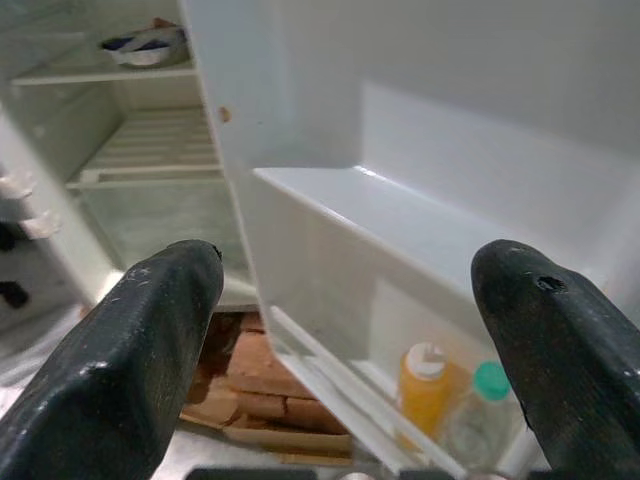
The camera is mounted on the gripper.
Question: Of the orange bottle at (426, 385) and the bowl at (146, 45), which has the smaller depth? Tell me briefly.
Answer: The orange bottle is the nearer one.

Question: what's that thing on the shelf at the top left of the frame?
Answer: It's a bowl with something in it.

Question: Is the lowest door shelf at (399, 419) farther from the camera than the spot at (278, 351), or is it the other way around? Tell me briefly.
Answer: That's the spot at (278, 351).

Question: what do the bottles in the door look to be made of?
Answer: Plastic, by the look of it

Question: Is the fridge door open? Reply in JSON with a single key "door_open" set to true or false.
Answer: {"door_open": true}

